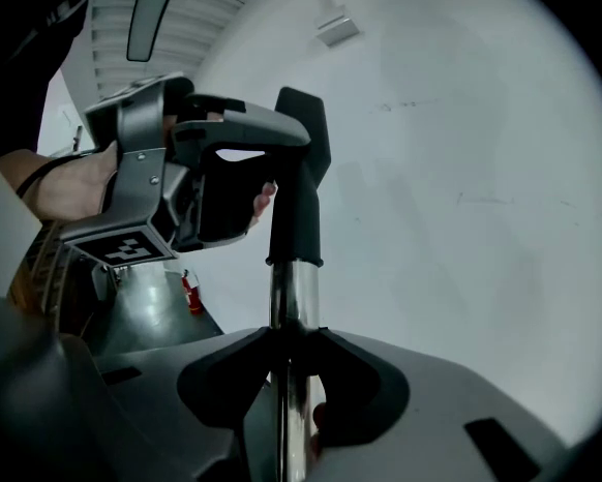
Q: Along the viewing direction, how far away is the spot at (176, 143)?
A: About 80 mm
Q: Along the viewing direction, how far away is the chrome vacuum wand at (288, 312)?
A: About 100 mm
Q: Along the viewing direction, how far away is the spot at (337, 261)?
A: About 304 mm
Q: Along the viewing direction, how far away is the spot at (339, 187)?
A: About 280 mm
Q: Along the viewing direction, how far away is the spot at (327, 111)?
A: About 264 mm
Q: Along the viewing direction, how far away is the spot at (381, 190)?
A: About 233 mm
Q: How far does the spot at (188, 289) lie from the point of view of this shot?
A: About 1112 mm
Q: What distance is the spot at (405, 189) from the camera at?
A: About 208 mm
